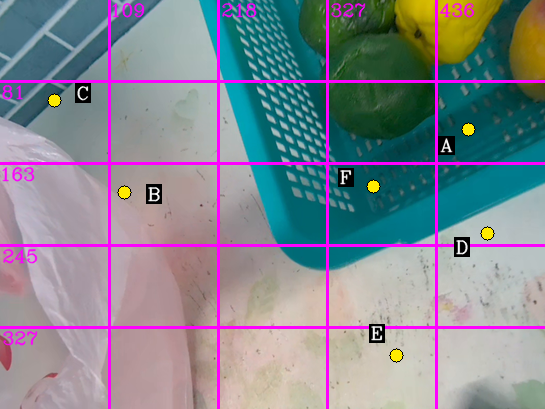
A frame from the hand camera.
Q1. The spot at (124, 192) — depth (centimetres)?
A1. 43.4

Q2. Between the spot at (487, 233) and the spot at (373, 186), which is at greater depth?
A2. spot at (373, 186)

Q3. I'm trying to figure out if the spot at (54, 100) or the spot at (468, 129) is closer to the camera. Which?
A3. spot at (468, 129)

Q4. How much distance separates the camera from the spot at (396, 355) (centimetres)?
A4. 24.4

